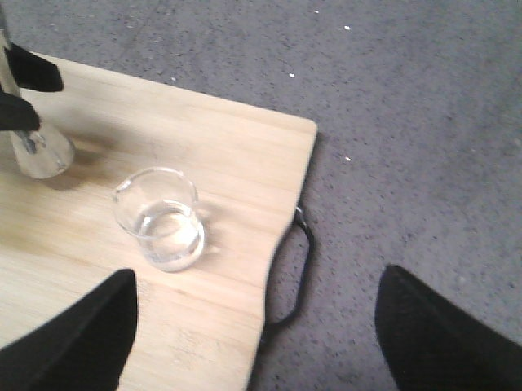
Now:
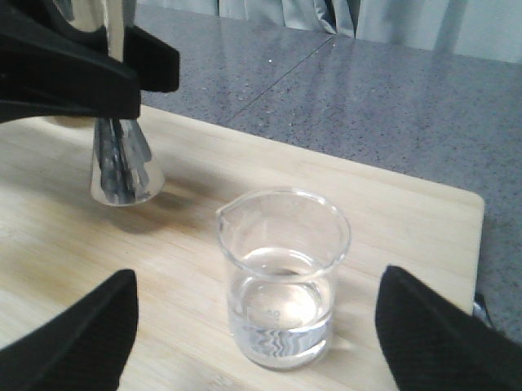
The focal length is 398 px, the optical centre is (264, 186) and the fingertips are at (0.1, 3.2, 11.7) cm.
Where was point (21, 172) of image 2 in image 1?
out of view
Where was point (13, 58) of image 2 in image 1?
out of view
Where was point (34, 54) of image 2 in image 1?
out of view
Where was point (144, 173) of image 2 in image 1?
[57, 155]
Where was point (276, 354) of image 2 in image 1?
[172, 263]
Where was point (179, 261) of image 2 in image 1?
[100, 208]
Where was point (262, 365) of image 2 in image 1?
[164, 270]
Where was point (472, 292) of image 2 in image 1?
[296, 201]
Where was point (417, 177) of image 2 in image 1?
[272, 110]
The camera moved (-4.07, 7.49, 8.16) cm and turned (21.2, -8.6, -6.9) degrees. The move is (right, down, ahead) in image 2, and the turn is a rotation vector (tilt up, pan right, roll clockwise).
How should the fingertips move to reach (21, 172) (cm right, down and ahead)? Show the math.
Match in image 1: out of view, so can't triangulate
Depth ≈ 26.6 cm
Right of the camera ≈ -16.0 cm
Down from the camera ≈ -1.0 cm
From the fingertips = (right, down, depth) - fingertips = (-16.0, -1.0, 26.6) - (0.1, 3.2, 11.7) = (-16.1, -4.2, 14.9) cm
Would the fingertips close on that exact spot? no
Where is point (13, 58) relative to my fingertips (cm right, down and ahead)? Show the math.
Match in image 1: out of view, so can't triangulate
Depth ≈ 16.3 cm
Right of the camera = (x - centre x) · depth / focal length = (13 - 264) · 16.3 / 398 = -10.3 cm
Down from the camera = (y - centre y) · depth / focal length = (58 - 186) · 16.3 / 398 = -5.2 cm
From the fingertips = (right, down, depth) - fingertips = (-10.3, -5.2, 16.3) - (0.1, 3.2, 11.7) = (-10.4, -8.4, 4.6) cm
Would the fingertips close on that exact spot? no
